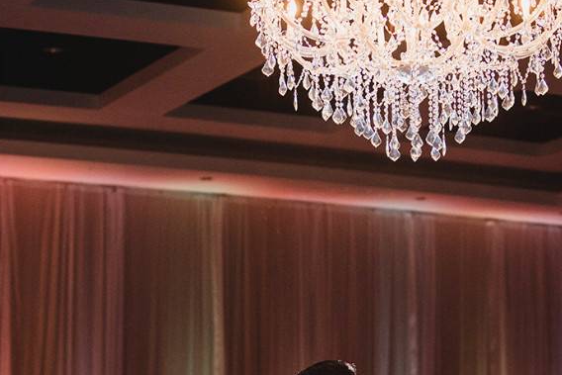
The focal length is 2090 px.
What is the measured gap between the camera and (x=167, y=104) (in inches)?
547

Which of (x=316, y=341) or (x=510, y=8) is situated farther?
(x=316, y=341)

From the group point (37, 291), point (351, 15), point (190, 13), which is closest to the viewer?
point (351, 15)

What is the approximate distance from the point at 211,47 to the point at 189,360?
5.28m

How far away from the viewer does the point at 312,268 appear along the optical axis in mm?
17519

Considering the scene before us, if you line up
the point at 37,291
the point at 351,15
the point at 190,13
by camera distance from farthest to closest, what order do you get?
the point at 37,291 → the point at 190,13 → the point at 351,15

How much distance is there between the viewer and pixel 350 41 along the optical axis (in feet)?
31.7

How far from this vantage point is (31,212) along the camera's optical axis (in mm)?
16222

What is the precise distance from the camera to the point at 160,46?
12571 mm

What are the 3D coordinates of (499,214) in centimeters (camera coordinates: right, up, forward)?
(190, -23, 1821)

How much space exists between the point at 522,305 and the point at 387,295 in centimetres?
147

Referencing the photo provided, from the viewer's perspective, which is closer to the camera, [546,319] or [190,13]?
[190,13]

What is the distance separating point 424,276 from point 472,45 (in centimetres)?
950

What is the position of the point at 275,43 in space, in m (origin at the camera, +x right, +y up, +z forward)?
(-0.02, 0.64, 9.28)

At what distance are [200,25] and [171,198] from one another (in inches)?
223

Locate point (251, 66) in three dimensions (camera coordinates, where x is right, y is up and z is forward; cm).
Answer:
(-17, 72, 1253)

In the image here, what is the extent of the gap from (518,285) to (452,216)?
0.91 metres

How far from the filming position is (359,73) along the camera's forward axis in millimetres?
9032

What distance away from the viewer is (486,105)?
1365cm

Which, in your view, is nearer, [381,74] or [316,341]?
[381,74]

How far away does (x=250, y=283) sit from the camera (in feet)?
56.3

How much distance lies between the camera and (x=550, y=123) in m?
15.3

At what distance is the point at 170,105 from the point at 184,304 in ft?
10.7
